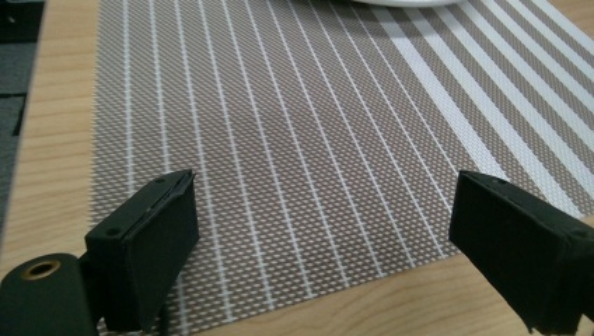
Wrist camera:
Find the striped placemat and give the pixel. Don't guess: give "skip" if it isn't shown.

[280, 140]

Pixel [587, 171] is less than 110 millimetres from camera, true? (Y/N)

N

